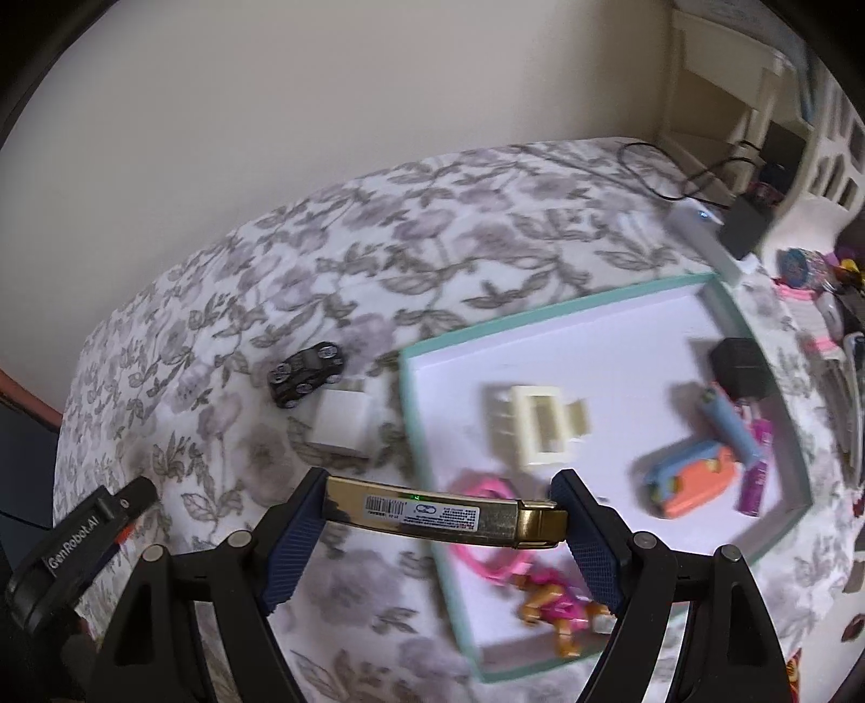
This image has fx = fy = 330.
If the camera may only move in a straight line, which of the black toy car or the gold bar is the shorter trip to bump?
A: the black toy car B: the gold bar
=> B: the gold bar
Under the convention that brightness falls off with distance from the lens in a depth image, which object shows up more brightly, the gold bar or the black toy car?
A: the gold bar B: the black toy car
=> A: the gold bar
